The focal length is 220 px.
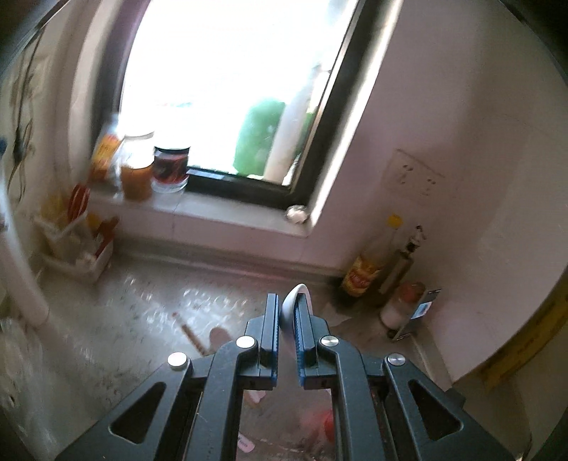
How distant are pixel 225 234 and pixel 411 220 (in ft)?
1.464

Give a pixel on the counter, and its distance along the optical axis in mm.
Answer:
(124, 319), 314 mm

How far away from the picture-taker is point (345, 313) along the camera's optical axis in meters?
0.508

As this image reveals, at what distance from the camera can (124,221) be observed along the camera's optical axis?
1.326 ft

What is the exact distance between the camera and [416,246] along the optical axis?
46.5cm

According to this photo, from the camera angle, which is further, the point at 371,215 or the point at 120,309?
the point at 371,215

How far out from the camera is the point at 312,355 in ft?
0.244

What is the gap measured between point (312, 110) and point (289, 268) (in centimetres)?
39.7

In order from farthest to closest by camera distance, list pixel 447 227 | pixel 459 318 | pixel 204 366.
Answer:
1. pixel 447 227
2. pixel 459 318
3. pixel 204 366

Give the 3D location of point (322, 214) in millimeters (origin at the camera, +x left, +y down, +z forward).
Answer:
(-84, -63, 458)

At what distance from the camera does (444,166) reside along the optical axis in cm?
39.2

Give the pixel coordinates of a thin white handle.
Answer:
(288, 310)

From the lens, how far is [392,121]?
1.097 feet

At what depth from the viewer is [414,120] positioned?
33.0 centimetres

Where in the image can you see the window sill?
(227,216)

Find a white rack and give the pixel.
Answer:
(76,248)

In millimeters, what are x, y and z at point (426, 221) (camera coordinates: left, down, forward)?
(-379, -60, 486)

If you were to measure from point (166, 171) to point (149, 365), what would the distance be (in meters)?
0.355

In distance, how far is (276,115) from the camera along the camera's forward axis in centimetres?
46.8

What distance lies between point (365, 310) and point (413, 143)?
0.426 m

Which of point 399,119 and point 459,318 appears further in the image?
point 459,318
